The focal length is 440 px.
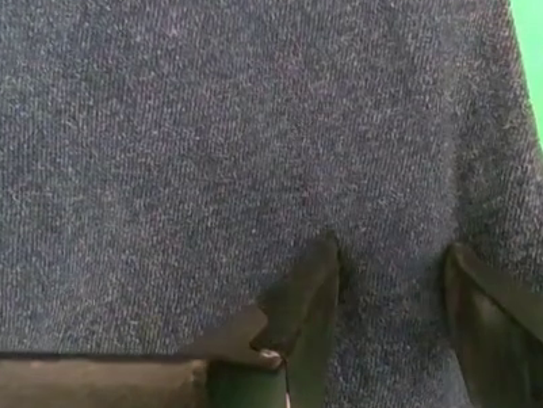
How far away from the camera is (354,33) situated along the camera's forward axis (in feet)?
0.336

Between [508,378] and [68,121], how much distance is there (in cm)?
11.3

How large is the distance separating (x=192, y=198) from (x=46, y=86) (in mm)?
47

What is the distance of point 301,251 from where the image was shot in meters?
0.107

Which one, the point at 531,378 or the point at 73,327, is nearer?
the point at 531,378

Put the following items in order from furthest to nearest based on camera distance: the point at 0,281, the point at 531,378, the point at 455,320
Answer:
the point at 0,281, the point at 455,320, the point at 531,378

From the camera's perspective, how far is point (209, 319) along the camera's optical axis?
4.42 inches

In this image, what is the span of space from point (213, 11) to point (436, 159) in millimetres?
65

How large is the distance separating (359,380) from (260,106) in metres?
0.071

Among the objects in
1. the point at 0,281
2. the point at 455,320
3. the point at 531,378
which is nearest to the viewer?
the point at 531,378

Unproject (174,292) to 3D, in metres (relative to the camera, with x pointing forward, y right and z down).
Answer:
(0.113, -0.023, 0.022)

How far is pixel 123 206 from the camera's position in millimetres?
115

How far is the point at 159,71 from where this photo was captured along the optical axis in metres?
0.113

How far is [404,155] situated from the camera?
101 mm

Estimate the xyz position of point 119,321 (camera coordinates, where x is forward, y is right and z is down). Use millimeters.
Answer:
(116, -37, 29)

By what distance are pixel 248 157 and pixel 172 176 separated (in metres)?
0.019

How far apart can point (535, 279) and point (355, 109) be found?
0.190ft

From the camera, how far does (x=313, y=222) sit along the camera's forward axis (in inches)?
4.18

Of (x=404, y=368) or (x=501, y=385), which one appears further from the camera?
(x=404, y=368)

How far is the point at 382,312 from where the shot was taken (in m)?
0.103

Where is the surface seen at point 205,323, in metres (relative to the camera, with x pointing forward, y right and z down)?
(0.113, -0.016, 0.029)

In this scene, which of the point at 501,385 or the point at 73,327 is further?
the point at 73,327

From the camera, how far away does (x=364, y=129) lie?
0.337 ft
